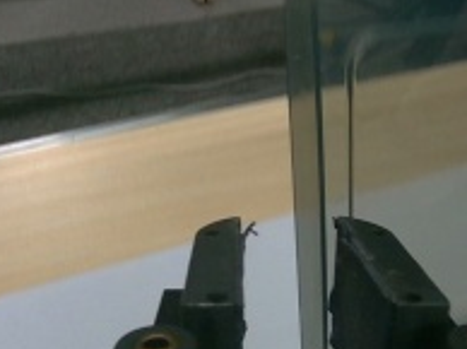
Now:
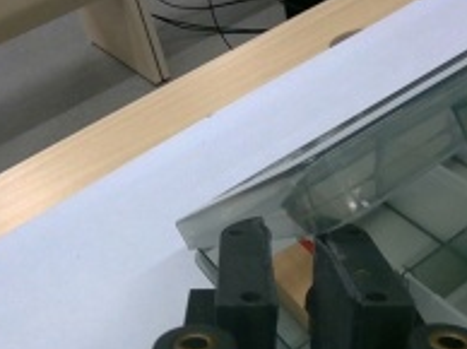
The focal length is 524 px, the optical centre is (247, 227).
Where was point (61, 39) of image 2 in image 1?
out of view
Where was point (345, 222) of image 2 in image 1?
on the gripper
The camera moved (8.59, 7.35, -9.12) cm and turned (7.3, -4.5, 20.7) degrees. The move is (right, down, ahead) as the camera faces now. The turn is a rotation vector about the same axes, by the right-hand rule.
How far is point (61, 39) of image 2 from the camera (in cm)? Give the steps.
Same point in image 1: out of view, so can't triangulate
Estimated depth ≈ 221.5 cm
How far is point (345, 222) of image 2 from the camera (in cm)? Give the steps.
Same point in image 1: it moves with the camera, so can't triangulate
Estimated depth ≈ 10.4 cm
